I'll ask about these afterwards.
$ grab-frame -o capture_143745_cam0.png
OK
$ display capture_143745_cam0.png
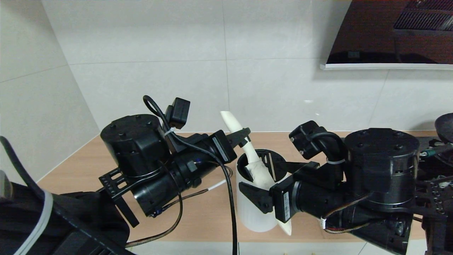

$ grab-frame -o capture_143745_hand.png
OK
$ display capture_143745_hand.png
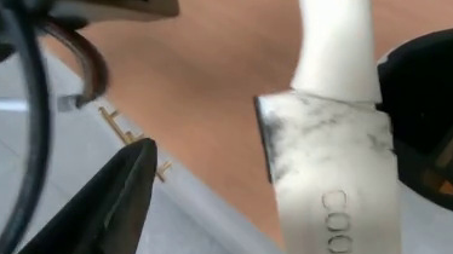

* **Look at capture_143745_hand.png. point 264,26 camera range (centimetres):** 66
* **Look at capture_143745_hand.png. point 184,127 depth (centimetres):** 56
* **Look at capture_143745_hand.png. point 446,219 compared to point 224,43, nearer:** point 446,219
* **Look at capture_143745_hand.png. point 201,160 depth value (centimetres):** 51
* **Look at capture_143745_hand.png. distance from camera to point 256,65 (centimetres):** 61
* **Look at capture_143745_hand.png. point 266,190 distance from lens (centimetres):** 46
